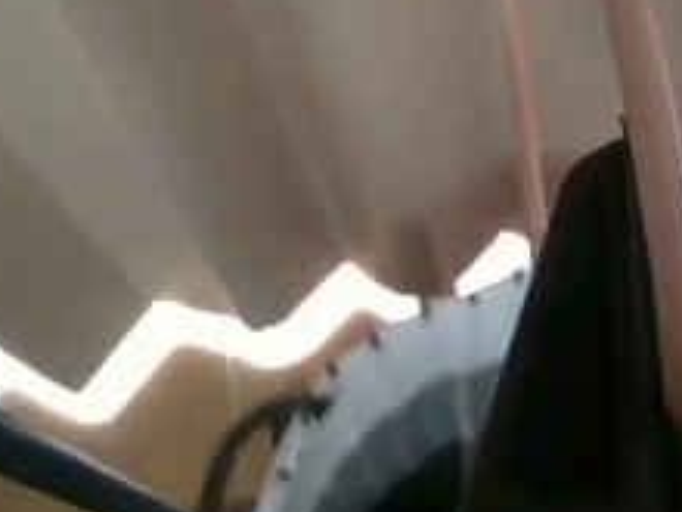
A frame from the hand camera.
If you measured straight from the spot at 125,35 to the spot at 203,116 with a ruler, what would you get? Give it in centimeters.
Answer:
Looks like 11 centimeters.
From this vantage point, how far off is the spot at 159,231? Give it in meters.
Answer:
That's 0.89 meters.
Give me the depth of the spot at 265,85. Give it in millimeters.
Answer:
Around 750 millimeters.
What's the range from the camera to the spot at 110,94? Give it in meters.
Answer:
Depth: 0.70 meters.
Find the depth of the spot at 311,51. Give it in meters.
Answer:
Roughly 0.73 meters.
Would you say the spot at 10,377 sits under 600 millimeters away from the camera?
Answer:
no
